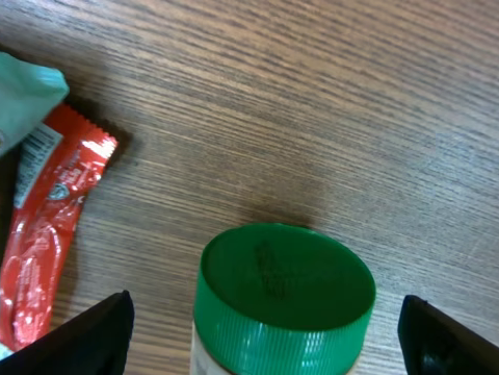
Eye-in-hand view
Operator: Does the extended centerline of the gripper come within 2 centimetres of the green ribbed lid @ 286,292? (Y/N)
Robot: Y
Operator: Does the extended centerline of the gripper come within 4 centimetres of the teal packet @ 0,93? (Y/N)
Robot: N
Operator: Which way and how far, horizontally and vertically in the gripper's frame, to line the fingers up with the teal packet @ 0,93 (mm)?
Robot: 84 millimetres to the left; 54 millimetres up
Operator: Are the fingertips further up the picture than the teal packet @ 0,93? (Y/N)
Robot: N
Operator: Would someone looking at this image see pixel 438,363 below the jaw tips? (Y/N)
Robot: Y
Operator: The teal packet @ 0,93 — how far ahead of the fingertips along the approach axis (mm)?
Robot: 36 millimetres
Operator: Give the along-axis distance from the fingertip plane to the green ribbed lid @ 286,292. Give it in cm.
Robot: 1.5 centimetres
